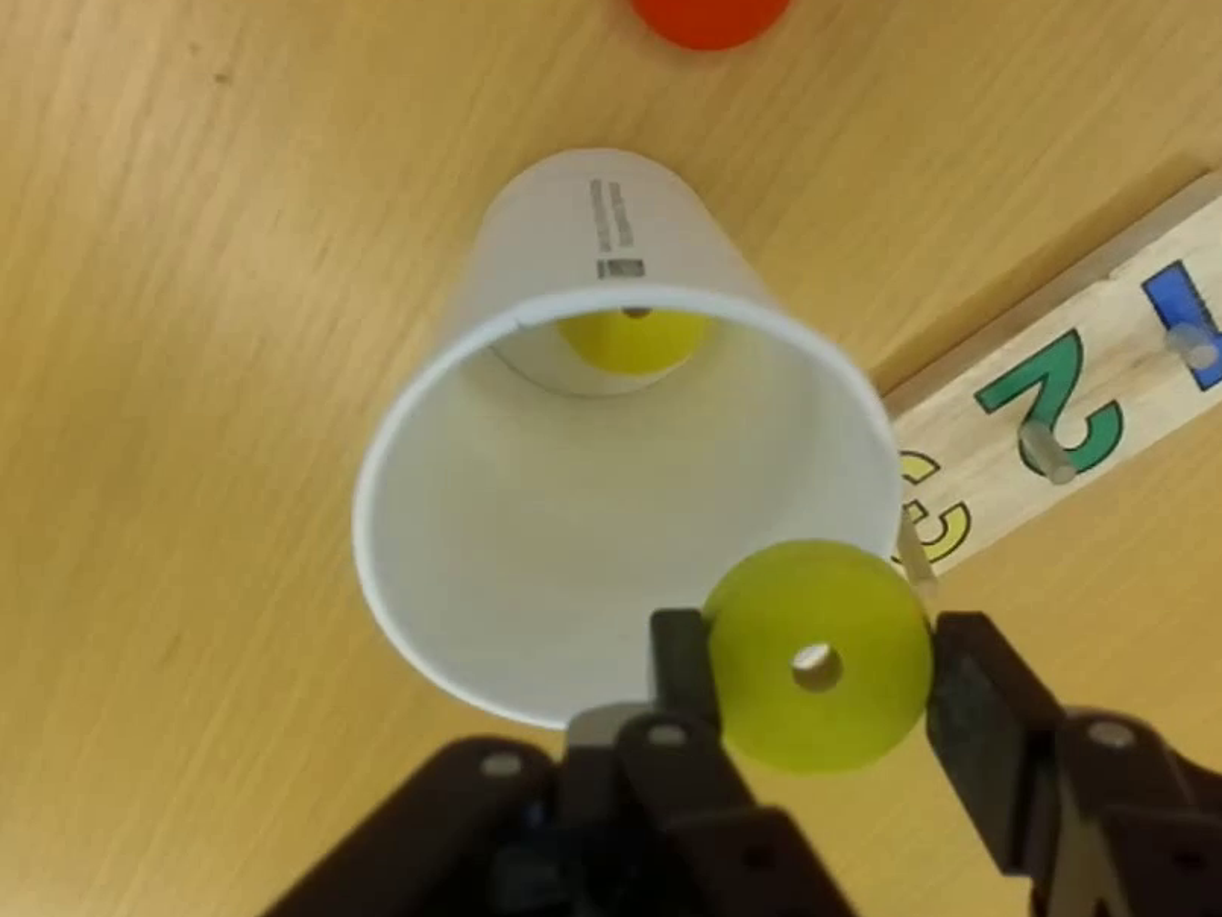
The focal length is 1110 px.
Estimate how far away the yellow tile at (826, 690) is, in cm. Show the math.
True span: about 3.6 cm
Endpoints: (805, 540), (839, 773)
Span in pixels = sqrt((839 - 805)^2 + (773 - 540)^2) = 235 px
Depth = focal length * true span / span in pixels = 1110 * 3.6 / 235 = 17.0 cm
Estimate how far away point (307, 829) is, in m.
0.39
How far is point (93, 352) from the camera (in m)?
0.27
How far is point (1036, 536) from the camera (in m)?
0.33
